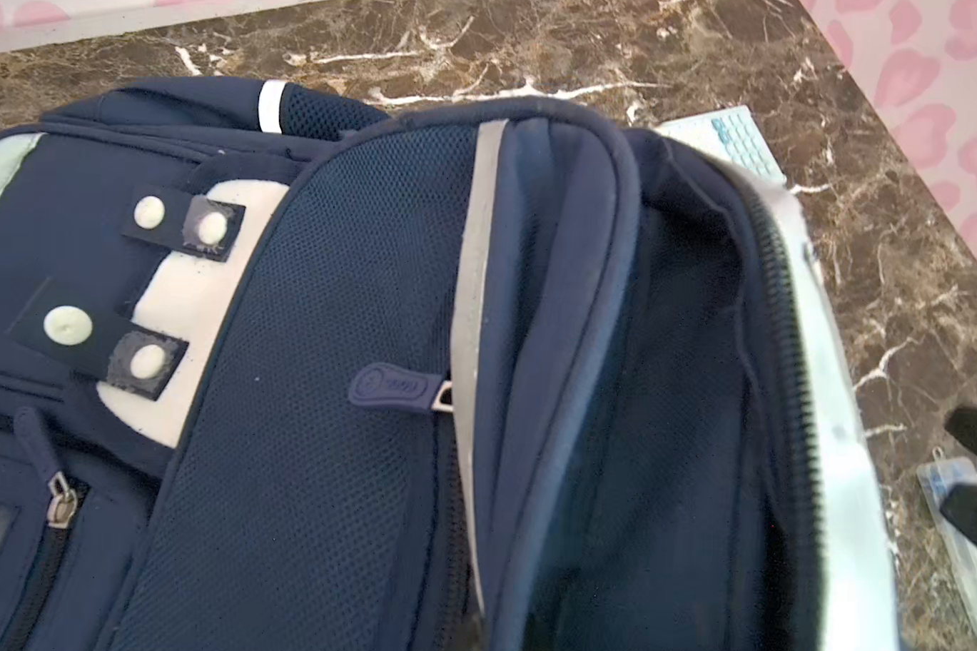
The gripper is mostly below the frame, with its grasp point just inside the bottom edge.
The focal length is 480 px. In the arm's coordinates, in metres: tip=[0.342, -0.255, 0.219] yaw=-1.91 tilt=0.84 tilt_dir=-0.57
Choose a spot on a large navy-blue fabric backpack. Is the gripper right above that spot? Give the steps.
Large navy-blue fabric backpack: pixel (349, 461)
Spot straight below the gripper: (498, 636)
Gap right in the image ≈ -0.034 m
Gap up in the image ≈ 0.038 m
Image right, in the arm's axes = (cos(yaw), sin(yaw)) = (cos(-1.91), sin(-1.91)) = (-0.333, -0.943)
Image up, in the arm's axes = (-sin(yaw), cos(yaw)) = (0.943, -0.333)
Move = gap right × image right + gap up × image up = -0.034 × (-0.333, -0.943) + 0.038 × (0.943, -0.333) = (0.047, 0.019) m
New position = tip + move = (0.342, -0.255) + (0.047, 0.019) = (0.389, -0.236) m
Length of the move = √(0.047² + 0.019²) = 0.051 m
Lined up (within 0.02 m)? 0.051 ≥ 0.02, so no
